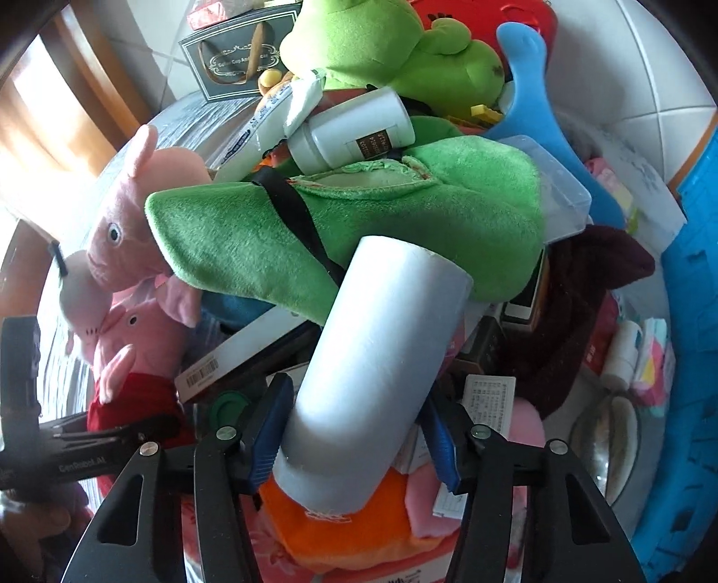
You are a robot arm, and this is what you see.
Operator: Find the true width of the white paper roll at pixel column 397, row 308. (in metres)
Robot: 0.043 m
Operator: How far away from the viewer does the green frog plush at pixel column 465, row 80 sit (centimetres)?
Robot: 16.3 cm
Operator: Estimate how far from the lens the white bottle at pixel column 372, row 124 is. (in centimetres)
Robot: 14.3 cm
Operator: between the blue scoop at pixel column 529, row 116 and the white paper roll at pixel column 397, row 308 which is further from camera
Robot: the blue scoop
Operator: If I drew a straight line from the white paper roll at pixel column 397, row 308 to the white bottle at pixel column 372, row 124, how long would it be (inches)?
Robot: 4.9 in
